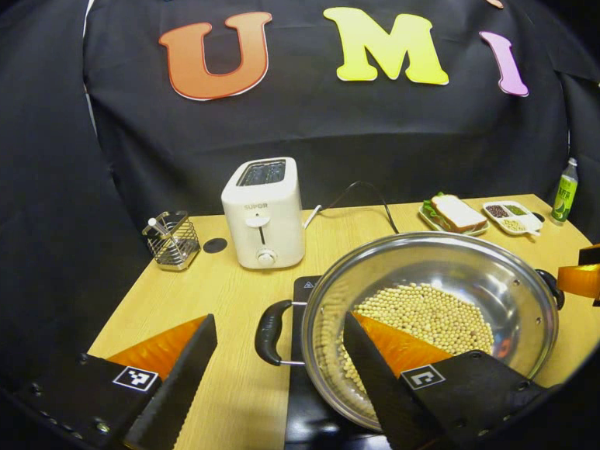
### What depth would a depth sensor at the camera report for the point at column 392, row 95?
532 mm.

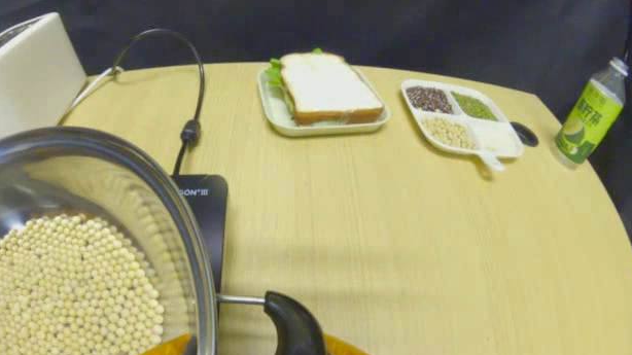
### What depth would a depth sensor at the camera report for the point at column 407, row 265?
277 mm.

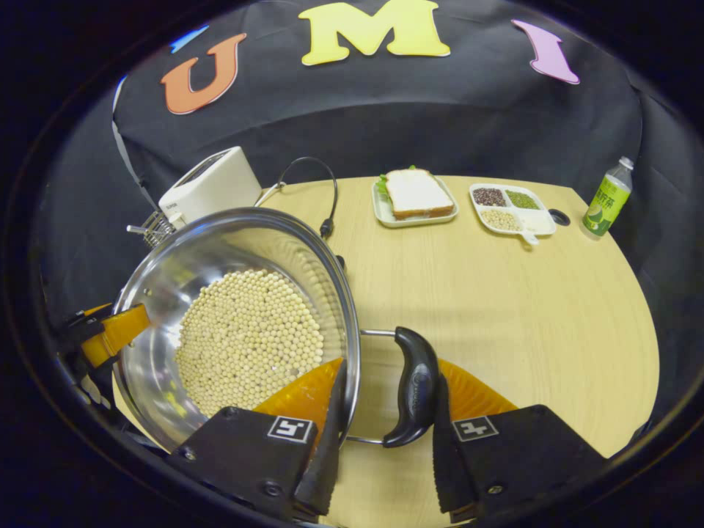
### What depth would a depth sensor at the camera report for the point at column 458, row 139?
494 mm.

